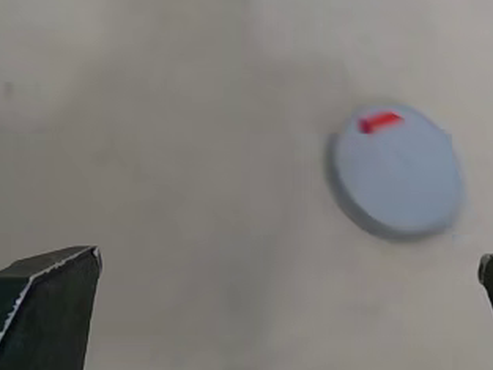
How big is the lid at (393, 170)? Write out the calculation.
Actual span ≈ 5.1 cm
Opposite edges: (378, 106), (411, 240)
Apparent span = √((411 − 378)² + (240 − 106)²) = 138 px
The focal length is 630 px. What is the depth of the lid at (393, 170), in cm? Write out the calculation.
Distance from the camera = focal length × actual span ÷ apparent span = 630 × 5.1 ÷ 138 = 23.3 cm
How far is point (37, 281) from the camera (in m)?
0.077
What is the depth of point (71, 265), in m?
0.090
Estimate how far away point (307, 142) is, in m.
0.218
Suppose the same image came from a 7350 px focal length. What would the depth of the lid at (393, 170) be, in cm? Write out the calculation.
Distance from the camera = focal length × actual span ÷ apparent span = 7350 × 5.1 ÷ 138 = 271.6 cm
